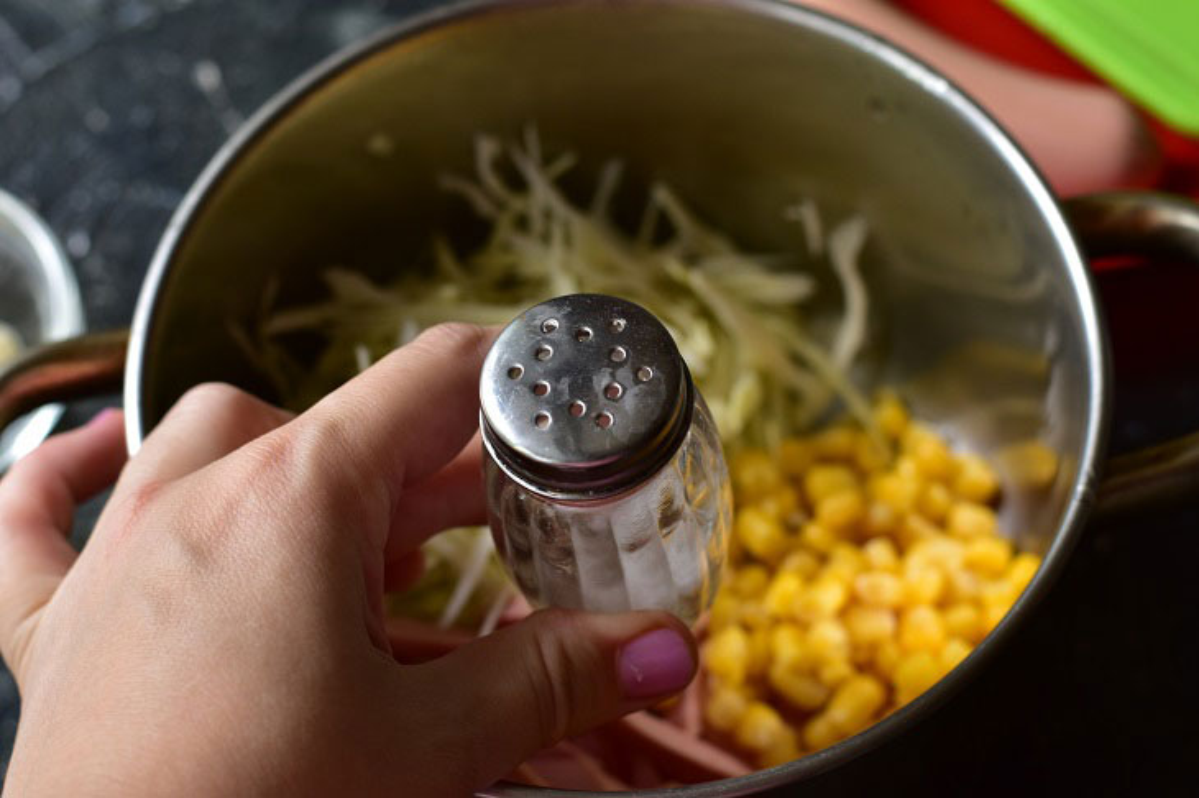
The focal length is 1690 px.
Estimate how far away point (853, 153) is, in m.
0.431
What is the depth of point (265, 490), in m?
0.283
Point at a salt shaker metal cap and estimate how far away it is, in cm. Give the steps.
Location: (583, 398)
Opposite edges: (483, 431), (685, 365)
Apparent span = √((685 - 483)² + (431 - 365)²) = 213 px
True span ≈ 3.7 cm
Depth = focal length · true span / apparent span = 1690 · 3.7 / 213 = 29.4 cm
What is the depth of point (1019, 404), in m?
0.414
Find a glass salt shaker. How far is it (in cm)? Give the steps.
Location: (601, 462)
Opposite edges: (552, 301), (647, 606)
Apparent span = √((647 - 552)² + (606 - 301)²) = 319 px
True span ≈ 5.8 cm
Depth = focal length · true span / apparent span = 1690 · 5.8 / 319 = 30.7 cm
